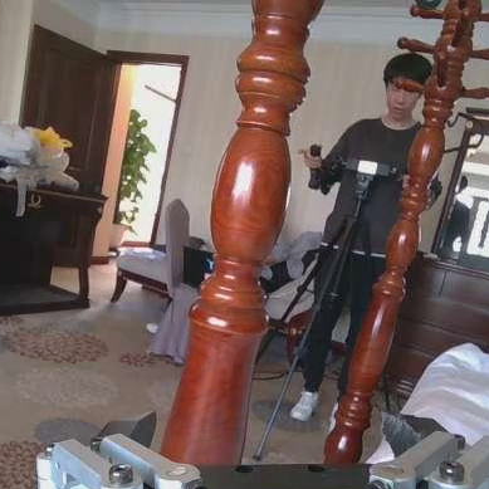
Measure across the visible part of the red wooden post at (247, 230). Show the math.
True span ~ 7.1 cm
Edges: (209, 223), (276, 236)
Span in pixels = sqrt((276 - 209)**2 + (236 - 223)**2) = 68 px
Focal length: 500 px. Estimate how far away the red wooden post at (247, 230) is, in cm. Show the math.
Depth = focal length * true span / span in pixels = 500 * 7.1 / 68 = 52.2 cm
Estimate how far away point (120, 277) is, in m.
3.87
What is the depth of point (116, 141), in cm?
505.0
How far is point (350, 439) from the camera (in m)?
1.38
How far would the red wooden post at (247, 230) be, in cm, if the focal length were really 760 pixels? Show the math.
Depth = focal length * true span / span in pixels = 760 * 7.1 / 68 = 79.4 cm
